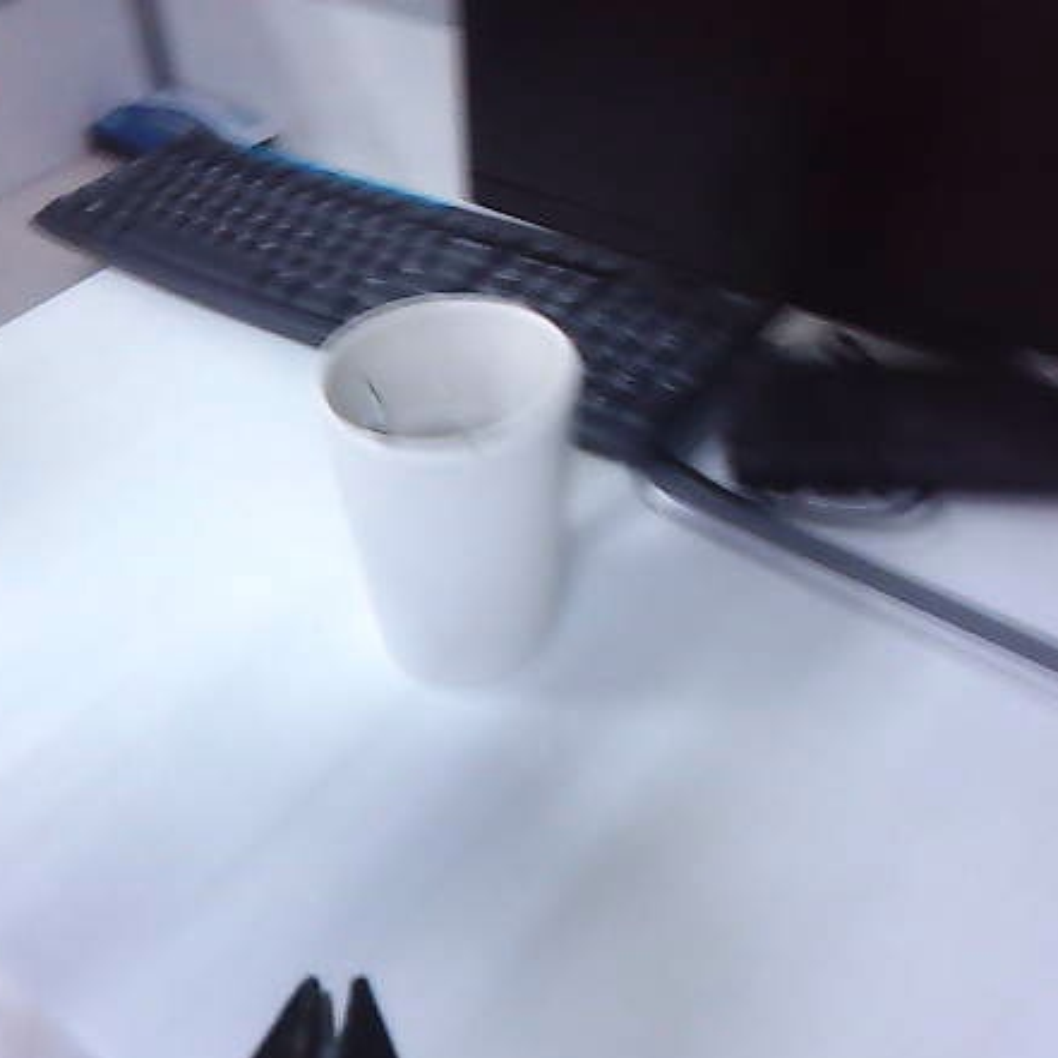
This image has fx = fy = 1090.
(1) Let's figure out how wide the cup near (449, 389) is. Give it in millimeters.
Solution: 71 millimeters
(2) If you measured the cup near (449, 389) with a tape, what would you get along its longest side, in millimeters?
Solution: 138 millimeters
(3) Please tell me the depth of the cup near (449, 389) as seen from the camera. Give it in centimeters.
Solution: 38.8 centimeters
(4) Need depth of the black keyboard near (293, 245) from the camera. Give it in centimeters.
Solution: 61.3 centimeters
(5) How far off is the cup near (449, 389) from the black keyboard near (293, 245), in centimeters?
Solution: 26.8 centimeters
